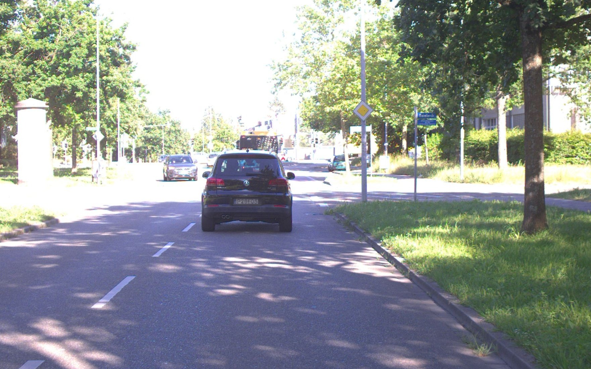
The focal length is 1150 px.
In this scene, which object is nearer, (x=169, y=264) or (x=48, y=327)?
(x=48, y=327)

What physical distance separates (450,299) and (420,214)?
1367cm

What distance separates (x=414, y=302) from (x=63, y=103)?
52.6m

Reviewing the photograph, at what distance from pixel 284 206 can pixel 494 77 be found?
5.28m

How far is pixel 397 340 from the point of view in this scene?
9.83 meters

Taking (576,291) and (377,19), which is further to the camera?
(377,19)

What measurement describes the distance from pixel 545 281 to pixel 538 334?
3.89m

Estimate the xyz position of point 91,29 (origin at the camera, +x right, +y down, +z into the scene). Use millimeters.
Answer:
(-10516, -7973, 59380)

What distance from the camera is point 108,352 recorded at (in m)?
9.07

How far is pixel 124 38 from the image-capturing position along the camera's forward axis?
208 feet

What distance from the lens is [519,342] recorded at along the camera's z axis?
898 cm

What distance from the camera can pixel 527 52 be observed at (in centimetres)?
2214

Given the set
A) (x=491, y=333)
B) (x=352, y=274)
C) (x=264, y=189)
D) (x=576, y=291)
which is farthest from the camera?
(x=264, y=189)

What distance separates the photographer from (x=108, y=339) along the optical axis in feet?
31.8

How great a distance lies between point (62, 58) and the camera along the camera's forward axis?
61478 mm

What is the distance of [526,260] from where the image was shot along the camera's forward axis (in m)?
14.9

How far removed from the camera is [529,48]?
871 inches

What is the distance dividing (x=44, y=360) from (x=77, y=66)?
5297 cm

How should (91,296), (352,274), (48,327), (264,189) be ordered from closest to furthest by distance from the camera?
(48,327) < (91,296) < (352,274) < (264,189)

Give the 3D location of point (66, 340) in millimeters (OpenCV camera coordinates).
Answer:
(-1917, 1296, 9624)

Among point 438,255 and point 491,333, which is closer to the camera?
point 491,333

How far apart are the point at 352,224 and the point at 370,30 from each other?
36.1m

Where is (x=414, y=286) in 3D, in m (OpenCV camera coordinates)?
(1.44, 1.23, 13.96)
